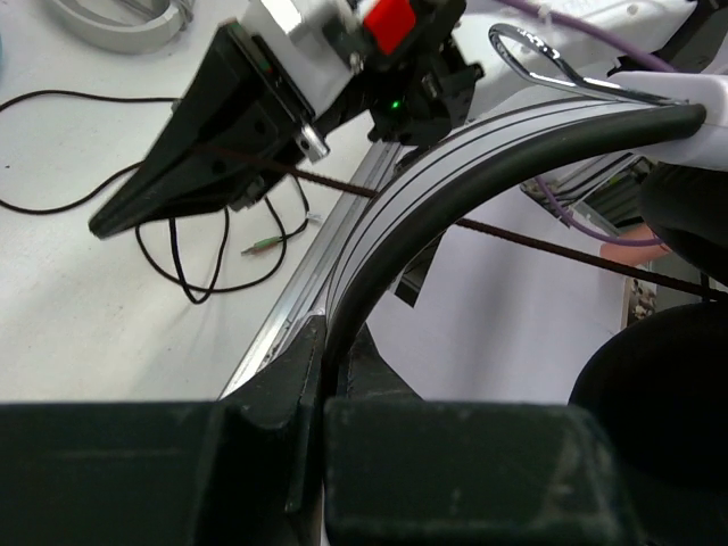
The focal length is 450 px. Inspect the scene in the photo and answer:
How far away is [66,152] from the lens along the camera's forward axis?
49.3 cm

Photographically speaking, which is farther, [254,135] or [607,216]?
[607,216]

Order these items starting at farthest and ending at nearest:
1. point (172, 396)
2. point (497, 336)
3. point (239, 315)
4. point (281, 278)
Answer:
point (497, 336) > point (281, 278) > point (239, 315) > point (172, 396)

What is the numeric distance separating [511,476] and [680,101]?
9.9 centimetres

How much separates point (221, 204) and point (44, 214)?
30.4 centimetres

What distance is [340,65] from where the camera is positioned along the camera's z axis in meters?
0.20

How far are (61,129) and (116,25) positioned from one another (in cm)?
14.6

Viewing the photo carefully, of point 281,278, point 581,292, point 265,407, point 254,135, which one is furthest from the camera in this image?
point 581,292

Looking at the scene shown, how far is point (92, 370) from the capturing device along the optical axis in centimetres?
42.8

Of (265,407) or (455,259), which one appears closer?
(265,407)

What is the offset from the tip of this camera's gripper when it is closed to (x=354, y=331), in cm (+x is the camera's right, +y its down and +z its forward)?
(0.5, -0.4, -4.6)

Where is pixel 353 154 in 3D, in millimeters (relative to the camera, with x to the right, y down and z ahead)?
(-4, -188, 682)

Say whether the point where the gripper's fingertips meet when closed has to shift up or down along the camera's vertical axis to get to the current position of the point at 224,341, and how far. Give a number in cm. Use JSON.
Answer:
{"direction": "down", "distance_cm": 5.5}

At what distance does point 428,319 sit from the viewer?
0.63m

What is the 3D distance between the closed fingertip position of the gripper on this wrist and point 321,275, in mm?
431

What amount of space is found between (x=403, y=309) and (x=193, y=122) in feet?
1.42

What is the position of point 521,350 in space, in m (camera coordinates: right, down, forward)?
(0.255, 0.113, 0.685)

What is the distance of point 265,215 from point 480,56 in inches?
13.12

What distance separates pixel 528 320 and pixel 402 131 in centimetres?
49.0

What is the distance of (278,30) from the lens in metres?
0.20

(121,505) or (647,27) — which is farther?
(647,27)

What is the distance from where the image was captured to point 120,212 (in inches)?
9.71

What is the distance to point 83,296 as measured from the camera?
17.62 inches

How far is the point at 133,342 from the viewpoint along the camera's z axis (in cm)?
45.2

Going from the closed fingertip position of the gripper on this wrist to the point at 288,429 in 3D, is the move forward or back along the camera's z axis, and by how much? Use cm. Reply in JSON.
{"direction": "back", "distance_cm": 8.8}

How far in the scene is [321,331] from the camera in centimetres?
12.7

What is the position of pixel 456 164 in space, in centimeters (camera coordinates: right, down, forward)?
(2.4, -2.7, 10.6)
